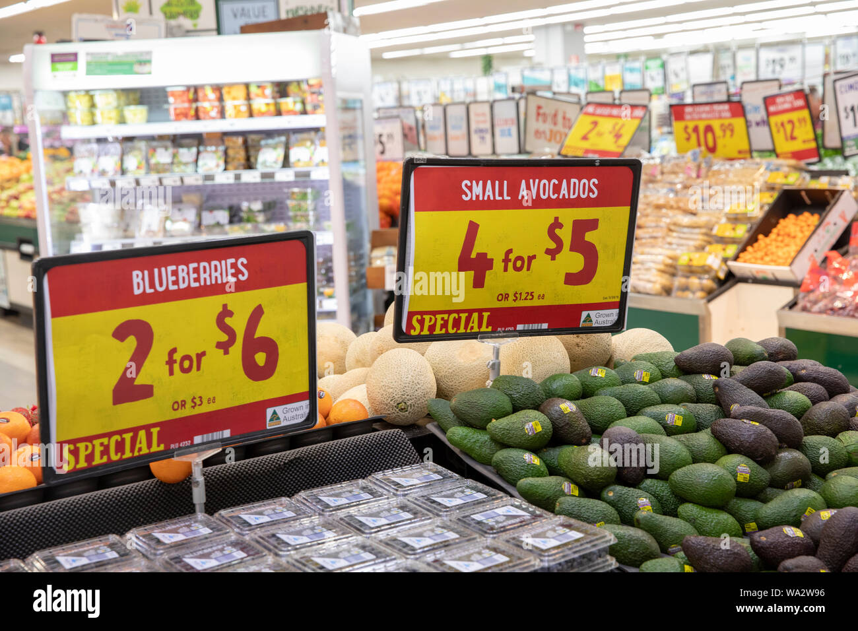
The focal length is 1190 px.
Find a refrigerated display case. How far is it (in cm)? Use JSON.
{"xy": [209, 147], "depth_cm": 446.0}
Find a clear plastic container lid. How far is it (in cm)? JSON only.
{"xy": [561, 541], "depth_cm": 154.3}
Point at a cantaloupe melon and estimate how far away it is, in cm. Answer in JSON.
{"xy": [400, 386], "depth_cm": 202.8}
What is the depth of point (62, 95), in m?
4.268
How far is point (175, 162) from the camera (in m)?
4.475
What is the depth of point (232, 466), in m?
1.790
